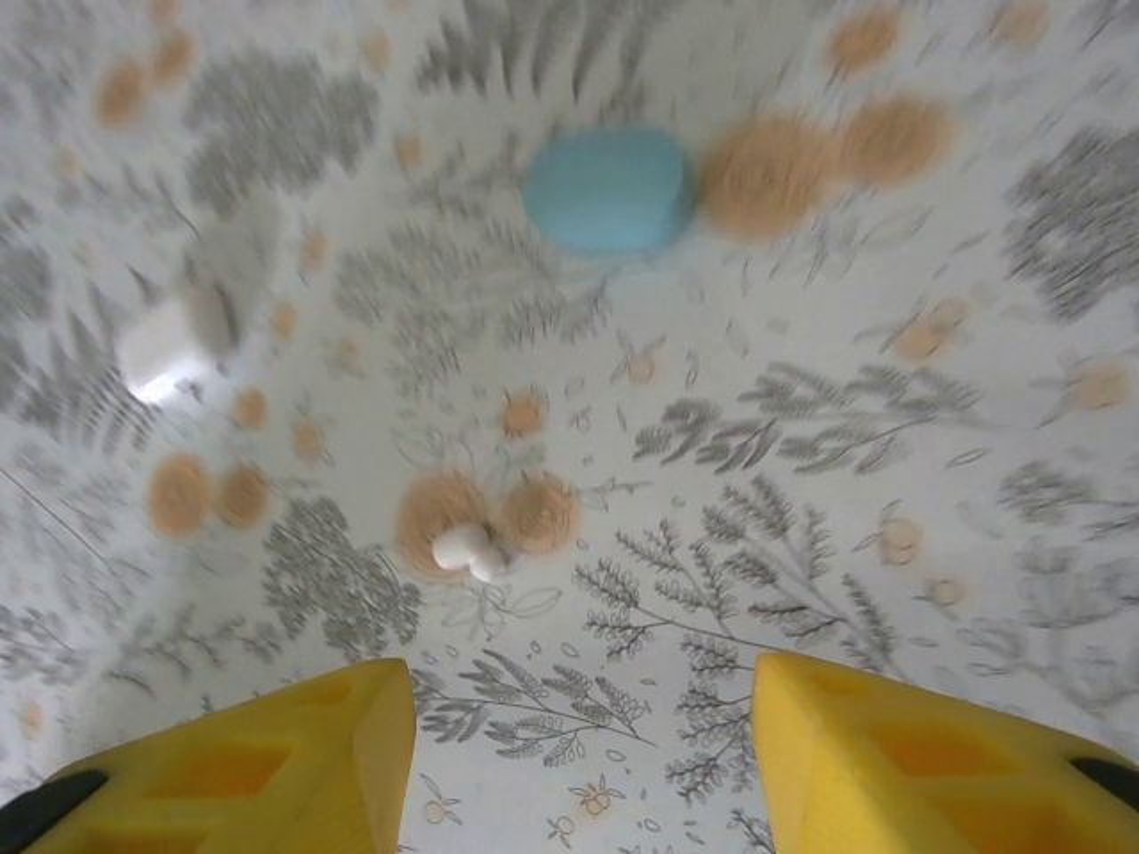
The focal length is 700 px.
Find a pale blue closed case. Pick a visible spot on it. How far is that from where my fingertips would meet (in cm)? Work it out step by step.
Where the fingertips would meet: pixel (583, 691), depth ≈ 9.3 cm
Pale blue closed case: pixel (607, 193), depth ≈ 23.3 cm
Ahead = object depth - fingertip depth = 23.3 - 9.3 = 14.0 cm
Right of the fingertips ≈ 1.0 cm
Down from the fingertips ≈ -11.4 cm
Total distance = √(ahead² + right² + down²) = √(14.0² + 1.0² + (-11.4)²) = 18.1 cm
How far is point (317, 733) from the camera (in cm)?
7.0
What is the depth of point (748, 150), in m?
0.244
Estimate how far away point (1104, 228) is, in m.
0.199
